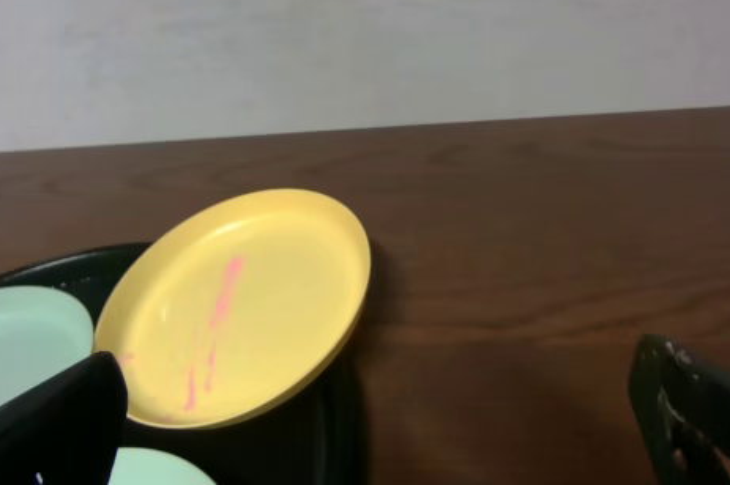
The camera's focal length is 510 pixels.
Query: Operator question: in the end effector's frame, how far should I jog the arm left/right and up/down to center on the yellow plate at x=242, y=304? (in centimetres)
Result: 8 left, 14 down
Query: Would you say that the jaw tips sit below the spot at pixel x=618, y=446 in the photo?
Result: no
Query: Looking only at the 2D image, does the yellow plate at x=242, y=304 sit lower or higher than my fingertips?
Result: higher
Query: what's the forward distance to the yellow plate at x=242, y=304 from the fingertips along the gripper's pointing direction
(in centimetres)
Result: 21
